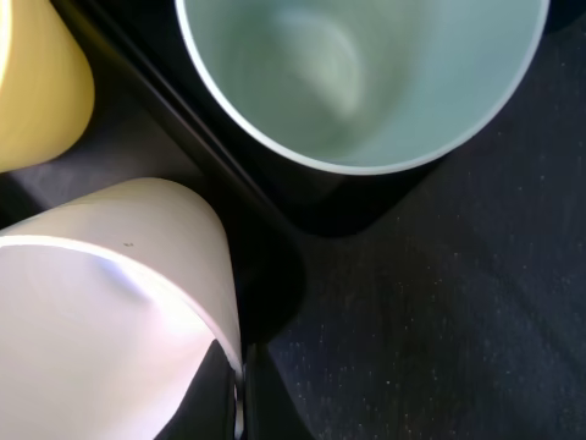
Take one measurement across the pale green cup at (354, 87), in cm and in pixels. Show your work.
Actual span: about 6.7 cm
Opposite edges: (208, 87), (515, 87)
Apparent span = 515 - 208 = 307 px
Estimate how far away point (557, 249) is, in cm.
17.4
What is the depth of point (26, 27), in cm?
8.1
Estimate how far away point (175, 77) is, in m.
0.16
